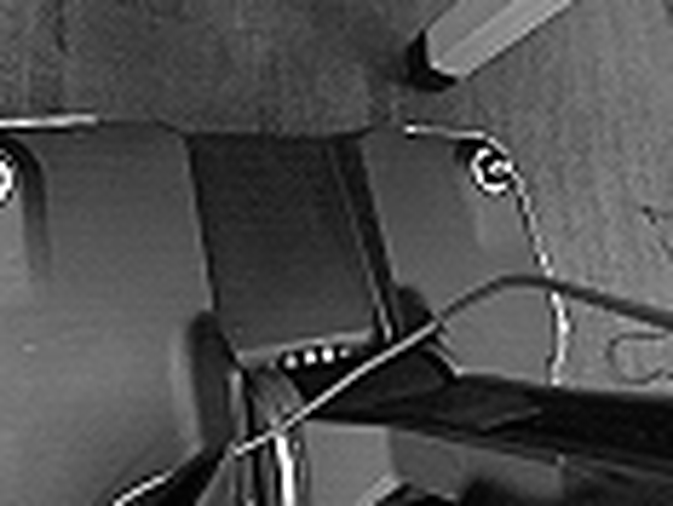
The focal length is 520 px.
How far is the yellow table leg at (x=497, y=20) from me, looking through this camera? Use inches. approx. 31.7 inches
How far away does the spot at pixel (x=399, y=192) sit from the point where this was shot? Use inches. approx. 22.6 inches
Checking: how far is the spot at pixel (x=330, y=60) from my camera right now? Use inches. approx. 35.9 inches
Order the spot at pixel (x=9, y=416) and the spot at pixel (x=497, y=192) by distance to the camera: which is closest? the spot at pixel (x=9, y=416)
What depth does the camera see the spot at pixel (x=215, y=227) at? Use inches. approx. 19.6 inches
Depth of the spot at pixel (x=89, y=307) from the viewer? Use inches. approx. 15.8 inches
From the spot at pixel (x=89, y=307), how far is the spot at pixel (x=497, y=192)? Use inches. approx. 18.5 inches
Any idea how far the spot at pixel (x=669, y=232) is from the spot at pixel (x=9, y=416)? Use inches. approx. 55.1 inches
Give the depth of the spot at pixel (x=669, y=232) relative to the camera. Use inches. approx. 50.9 inches
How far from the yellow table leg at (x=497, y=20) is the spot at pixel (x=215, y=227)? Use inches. approx. 22.8 inches
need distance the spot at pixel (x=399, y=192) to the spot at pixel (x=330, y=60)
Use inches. approx. 17.4 inches
